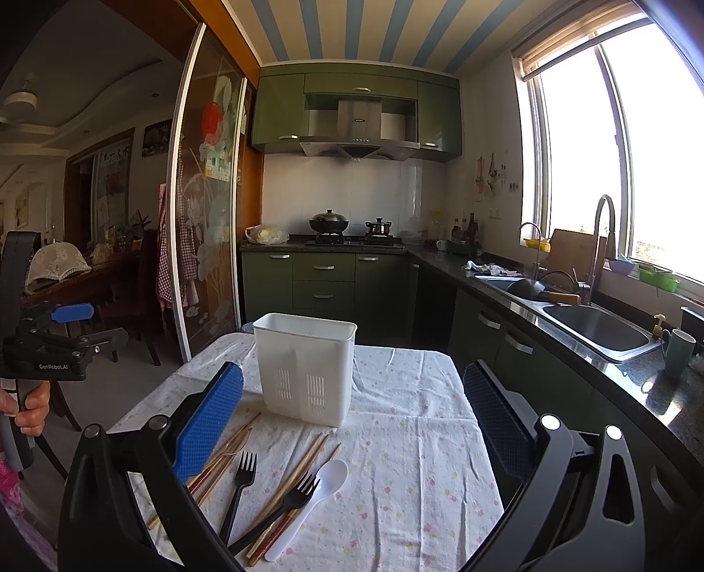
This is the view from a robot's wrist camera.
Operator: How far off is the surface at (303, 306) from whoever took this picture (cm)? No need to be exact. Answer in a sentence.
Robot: I'd estimate 212 cm.
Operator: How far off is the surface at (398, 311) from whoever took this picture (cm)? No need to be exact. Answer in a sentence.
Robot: I'd estimate 215 cm.
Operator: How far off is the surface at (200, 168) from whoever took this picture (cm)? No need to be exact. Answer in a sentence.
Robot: I'd estimate 127 cm.
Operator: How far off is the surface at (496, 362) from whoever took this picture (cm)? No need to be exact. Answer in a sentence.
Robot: I'd estimate 78 cm.
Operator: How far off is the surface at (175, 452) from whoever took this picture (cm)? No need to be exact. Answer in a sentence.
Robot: I'd estimate 6 cm.
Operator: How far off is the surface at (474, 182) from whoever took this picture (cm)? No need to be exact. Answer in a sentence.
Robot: I'd estimate 192 cm.
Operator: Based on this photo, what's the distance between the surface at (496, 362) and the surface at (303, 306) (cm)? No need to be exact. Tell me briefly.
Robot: Estimated: 159 cm.
